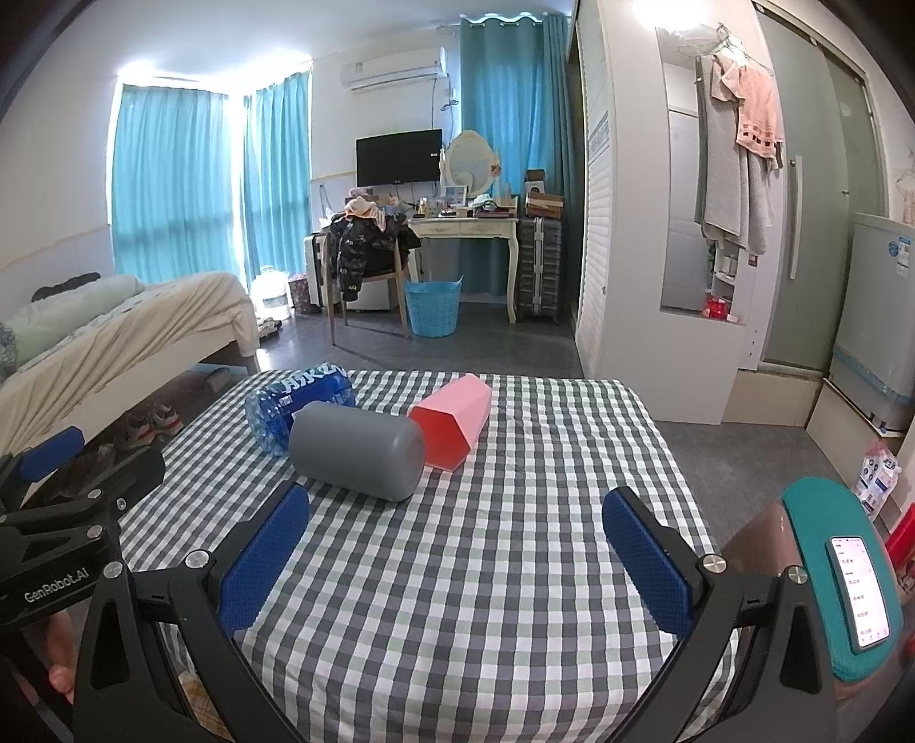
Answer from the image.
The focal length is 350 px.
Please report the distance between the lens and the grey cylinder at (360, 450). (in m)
0.258

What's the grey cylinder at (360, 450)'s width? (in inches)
2.6

